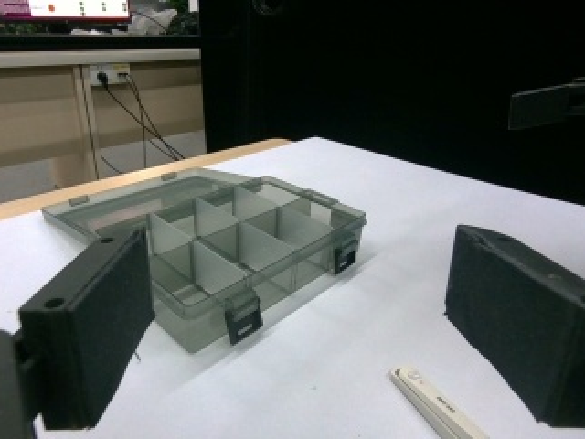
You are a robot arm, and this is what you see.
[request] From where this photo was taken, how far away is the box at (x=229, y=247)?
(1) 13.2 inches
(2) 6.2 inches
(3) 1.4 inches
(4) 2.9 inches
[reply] 1
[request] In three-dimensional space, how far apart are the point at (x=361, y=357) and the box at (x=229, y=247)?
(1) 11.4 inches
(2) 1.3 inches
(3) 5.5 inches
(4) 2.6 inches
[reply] 3
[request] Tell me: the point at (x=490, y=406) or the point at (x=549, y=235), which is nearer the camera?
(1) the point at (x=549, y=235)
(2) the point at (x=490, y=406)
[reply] 2
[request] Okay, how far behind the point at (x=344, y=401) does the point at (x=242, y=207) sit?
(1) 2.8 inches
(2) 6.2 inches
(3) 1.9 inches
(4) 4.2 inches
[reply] 2
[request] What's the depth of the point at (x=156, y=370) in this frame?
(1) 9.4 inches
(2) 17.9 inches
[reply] 1
